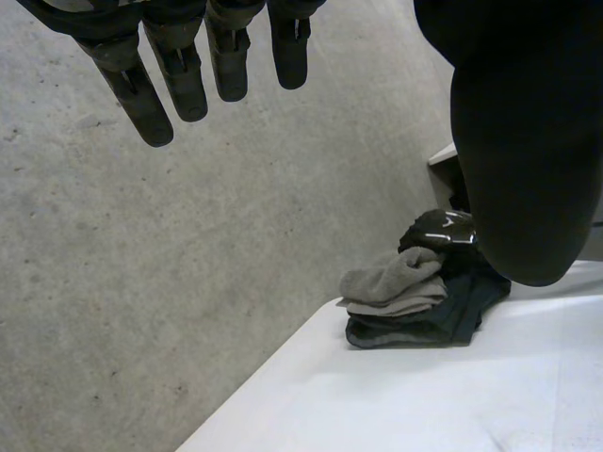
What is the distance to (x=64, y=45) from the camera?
0.658 meters

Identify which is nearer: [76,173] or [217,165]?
[76,173]

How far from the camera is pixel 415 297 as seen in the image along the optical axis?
1.771ft

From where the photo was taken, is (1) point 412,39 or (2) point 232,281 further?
(1) point 412,39

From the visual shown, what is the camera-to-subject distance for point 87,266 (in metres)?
0.593

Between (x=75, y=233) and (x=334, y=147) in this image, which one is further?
(x=334, y=147)

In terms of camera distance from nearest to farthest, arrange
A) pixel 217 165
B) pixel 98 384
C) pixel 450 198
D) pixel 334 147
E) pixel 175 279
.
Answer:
pixel 98 384 → pixel 175 279 → pixel 217 165 → pixel 334 147 → pixel 450 198

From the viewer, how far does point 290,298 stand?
2.915 feet

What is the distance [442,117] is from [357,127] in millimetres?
914

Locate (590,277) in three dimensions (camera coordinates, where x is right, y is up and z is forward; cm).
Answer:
(41.2, -6.9, 52.5)

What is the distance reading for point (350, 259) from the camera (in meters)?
1.092

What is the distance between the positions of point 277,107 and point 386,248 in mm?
581

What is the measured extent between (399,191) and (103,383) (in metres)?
1.152

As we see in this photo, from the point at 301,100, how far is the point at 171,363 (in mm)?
818

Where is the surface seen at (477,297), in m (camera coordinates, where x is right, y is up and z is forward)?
(0.258, -0.101, 0.544)

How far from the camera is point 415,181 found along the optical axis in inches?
61.01

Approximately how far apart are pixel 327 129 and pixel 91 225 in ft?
2.547

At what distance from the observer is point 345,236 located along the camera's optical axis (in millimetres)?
1104

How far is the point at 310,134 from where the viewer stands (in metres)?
1.112

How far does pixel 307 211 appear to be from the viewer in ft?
3.318

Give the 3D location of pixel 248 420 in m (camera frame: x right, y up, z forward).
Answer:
(-0.087, -0.308, 0.592)

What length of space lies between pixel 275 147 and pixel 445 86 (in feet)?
5.297

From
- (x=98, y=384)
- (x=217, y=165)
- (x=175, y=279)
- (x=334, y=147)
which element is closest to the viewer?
(x=98, y=384)
